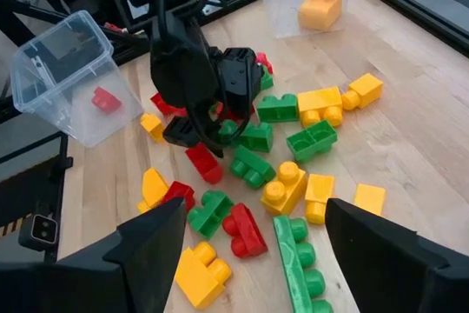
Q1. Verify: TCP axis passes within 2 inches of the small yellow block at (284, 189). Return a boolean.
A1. False

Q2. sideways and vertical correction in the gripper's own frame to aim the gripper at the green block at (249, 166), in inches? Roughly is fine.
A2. Right: 1 inch, down: 4 inches.

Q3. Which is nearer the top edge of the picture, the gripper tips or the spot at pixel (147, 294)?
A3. The gripper tips are nearer the top of the picture than the spot at pixel (147, 294).

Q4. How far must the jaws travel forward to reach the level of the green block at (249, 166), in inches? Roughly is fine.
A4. ~11 inches.

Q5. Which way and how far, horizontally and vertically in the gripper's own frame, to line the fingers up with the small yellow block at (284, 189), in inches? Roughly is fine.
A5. Right: 2 inches, down: 4 inches.

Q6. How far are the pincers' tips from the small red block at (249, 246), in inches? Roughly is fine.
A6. ~10 inches.

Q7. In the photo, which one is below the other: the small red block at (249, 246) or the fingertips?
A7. The small red block at (249, 246) appears below the fingertips in the photo.

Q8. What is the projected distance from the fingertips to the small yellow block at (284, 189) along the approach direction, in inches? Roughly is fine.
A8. ~8 inches.

